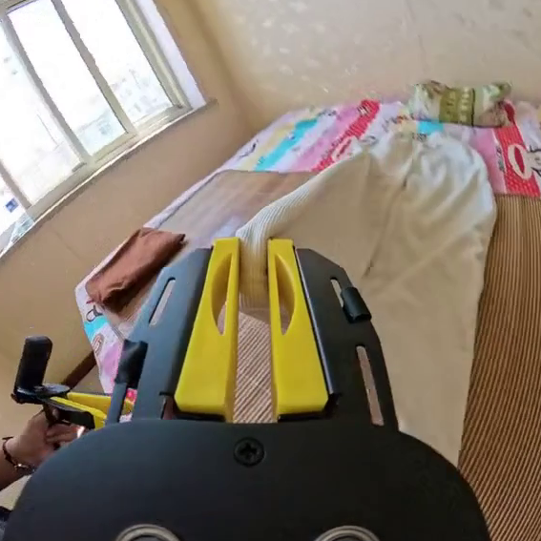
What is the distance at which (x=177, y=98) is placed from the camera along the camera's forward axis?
1642mm

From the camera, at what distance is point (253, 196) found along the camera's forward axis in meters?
0.978

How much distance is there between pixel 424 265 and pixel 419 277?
3.4 cm

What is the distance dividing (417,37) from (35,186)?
2.200 m

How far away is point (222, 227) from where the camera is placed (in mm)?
901

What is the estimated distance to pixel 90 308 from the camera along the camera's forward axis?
836 millimetres

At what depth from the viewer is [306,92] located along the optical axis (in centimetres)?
143.0

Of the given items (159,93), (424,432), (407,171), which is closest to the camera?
(424,432)

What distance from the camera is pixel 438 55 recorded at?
848mm

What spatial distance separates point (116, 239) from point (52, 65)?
121.7 cm

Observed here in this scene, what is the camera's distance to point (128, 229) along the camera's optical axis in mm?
1472

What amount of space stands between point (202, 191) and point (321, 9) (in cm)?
116.1

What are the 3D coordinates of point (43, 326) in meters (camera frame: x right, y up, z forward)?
(-1.330, -0.367, 1.219)

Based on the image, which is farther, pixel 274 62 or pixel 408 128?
pixel 274 62

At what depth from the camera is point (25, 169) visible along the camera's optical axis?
1079 millimetres

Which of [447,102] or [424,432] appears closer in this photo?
[424,432]

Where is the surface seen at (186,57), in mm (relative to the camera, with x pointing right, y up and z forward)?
(-550, 1430, 1396)

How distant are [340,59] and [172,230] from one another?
4.126 feet

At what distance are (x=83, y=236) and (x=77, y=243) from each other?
56mm

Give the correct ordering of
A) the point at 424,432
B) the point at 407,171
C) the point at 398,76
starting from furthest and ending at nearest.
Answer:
the point at 398,76 > the point at 407,171 > the point at 424,432

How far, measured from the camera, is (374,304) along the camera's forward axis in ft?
1.670

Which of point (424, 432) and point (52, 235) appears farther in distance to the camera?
point (52, 235)

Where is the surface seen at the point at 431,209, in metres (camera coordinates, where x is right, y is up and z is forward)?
(0.418, 0.148, 0.613)
